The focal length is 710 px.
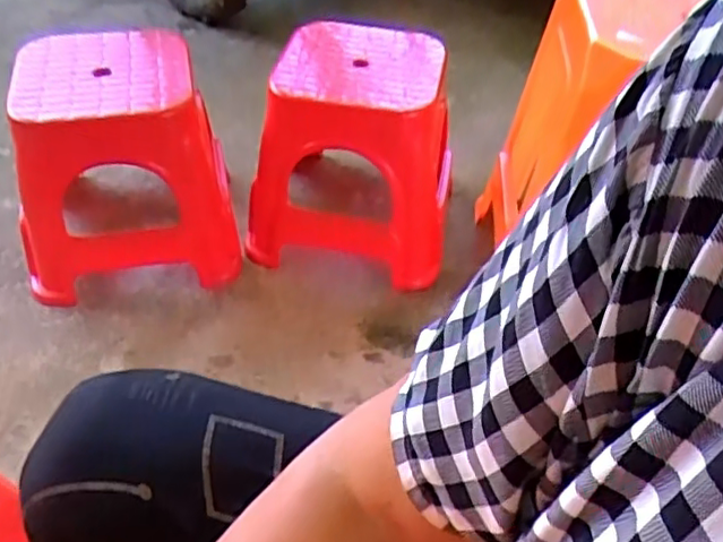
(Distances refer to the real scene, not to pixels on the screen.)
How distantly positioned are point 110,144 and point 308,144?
0.967ft

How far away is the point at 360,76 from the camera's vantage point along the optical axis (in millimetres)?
1139

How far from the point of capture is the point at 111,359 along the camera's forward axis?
106.5cm

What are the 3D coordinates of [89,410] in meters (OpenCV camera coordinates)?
(-0.162, 0.083, 0.425)

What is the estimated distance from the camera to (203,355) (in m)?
1.059

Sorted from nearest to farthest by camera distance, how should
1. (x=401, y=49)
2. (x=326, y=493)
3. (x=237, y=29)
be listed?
(x=326, y=493) < (x=401, y=49) < (x=237, y=29)

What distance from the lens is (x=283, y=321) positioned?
45.22 inches

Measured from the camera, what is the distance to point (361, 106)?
1.102 m

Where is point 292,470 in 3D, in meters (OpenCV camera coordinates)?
(-0.035, 0.102, 0.365)

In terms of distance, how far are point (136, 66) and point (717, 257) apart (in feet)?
3.177

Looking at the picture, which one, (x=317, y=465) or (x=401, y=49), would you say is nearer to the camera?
(x=317, y=465)

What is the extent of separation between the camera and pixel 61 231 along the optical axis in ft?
3.444

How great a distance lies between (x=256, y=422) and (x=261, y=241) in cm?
78.0

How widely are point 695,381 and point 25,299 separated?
1118mm

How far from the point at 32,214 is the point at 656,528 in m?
1.042

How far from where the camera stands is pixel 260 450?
0.420 meters

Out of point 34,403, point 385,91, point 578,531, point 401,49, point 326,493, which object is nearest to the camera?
point 578,531

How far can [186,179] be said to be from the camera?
1064mm

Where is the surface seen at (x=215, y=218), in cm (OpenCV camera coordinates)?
(-23.6, -8.4, 115.0)

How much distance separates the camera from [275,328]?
1.131 m

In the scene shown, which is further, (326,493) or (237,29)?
(237,29)

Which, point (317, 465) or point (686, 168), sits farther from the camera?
point (317, 465)

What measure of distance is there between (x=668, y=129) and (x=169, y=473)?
0.323 meters
